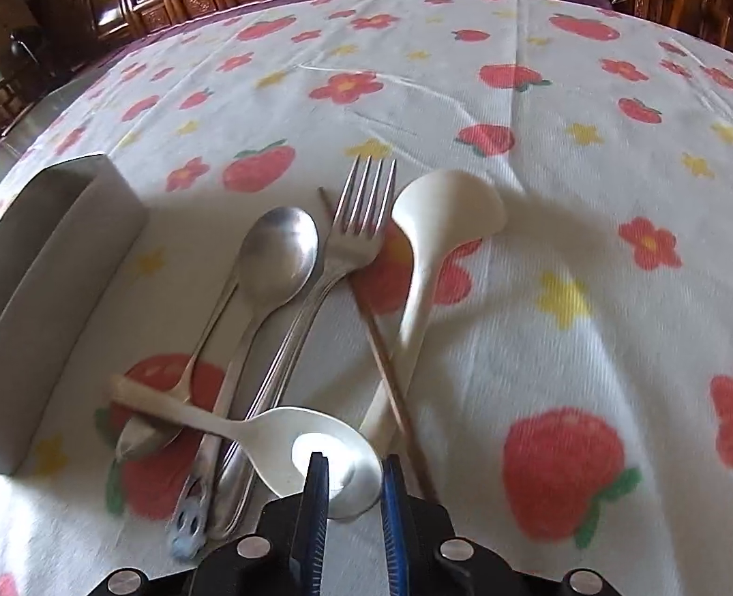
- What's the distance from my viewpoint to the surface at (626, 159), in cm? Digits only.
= 21
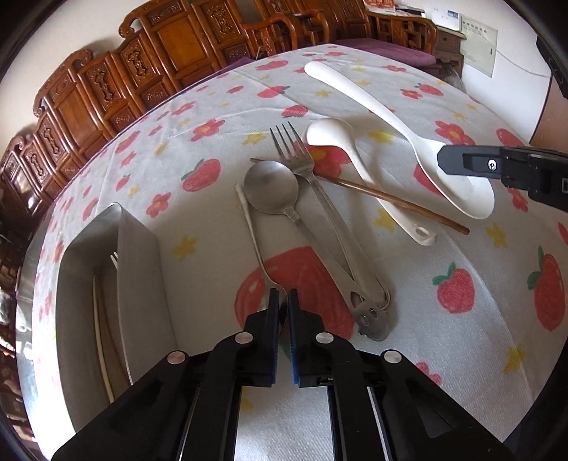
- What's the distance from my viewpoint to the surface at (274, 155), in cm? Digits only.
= 21
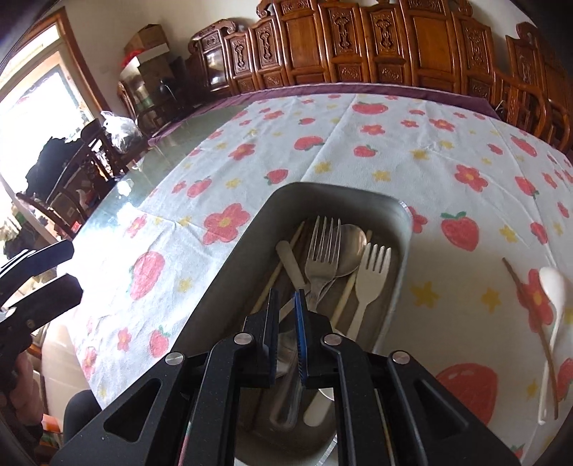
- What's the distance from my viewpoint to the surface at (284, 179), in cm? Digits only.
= 30
